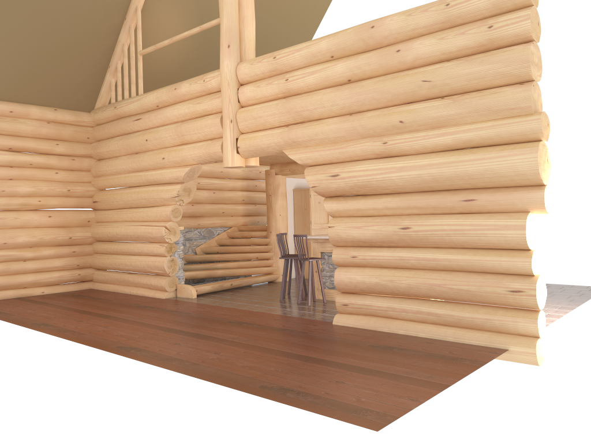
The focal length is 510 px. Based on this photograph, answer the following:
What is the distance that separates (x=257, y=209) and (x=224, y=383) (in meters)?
9.62

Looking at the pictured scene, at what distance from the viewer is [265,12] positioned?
1411 cm

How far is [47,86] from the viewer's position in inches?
461

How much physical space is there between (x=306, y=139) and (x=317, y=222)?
228 inches

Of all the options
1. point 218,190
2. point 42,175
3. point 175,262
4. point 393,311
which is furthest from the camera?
point 218,190

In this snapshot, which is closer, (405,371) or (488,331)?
(405,371)

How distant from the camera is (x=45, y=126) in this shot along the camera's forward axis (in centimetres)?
1190

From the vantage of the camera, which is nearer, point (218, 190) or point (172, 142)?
point (172, 142)

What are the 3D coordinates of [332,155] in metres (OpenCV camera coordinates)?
(0.57, -1.02, 7.90)

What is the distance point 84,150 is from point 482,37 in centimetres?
978

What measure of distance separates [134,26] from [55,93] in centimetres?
242

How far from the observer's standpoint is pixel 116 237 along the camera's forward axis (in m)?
12.0

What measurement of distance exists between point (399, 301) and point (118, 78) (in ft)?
29.1

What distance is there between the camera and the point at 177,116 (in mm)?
10541

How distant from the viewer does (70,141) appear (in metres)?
12.4

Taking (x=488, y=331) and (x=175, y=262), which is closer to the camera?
(x=488, y=331)

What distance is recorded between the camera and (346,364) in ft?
18.5

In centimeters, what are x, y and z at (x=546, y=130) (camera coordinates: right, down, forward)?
(296, -108, 605)

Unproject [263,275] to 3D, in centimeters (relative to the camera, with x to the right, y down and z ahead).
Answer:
(-81, 137, 1297)

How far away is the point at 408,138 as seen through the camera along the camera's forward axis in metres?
7.04

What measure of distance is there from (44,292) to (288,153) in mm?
7212

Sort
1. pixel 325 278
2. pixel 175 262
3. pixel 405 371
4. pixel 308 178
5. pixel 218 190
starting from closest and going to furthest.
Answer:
pixel 405 371 → pixel 308 178 → pixel 325 278 → pixel 175 262 → pixel 218 190

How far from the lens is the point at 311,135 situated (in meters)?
8.11
